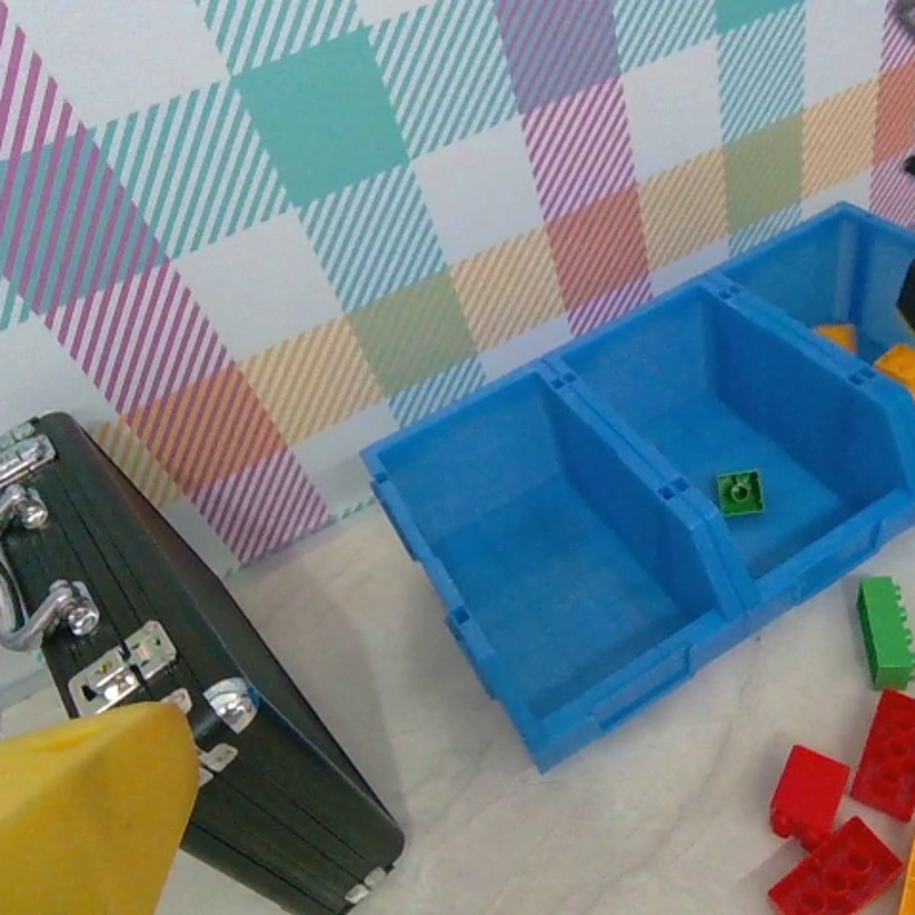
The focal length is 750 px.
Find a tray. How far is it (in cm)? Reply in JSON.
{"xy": [591, 708], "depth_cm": 43.4}
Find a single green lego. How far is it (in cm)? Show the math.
Pixel: (738, 494)
Opposite edges: (736, 470), (743, 516)
Span in pixels = sqrt((743 - 736)^2 + (516 - 470)^2) = 47 px
Real span ≈ 3.5 cm
Distance from the camera = focal length * real span / span in pixels = 750 * 3.5 / 47 = 55.9 cm
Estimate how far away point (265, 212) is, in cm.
50.1
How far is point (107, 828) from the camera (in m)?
0.08
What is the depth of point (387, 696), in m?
0.52
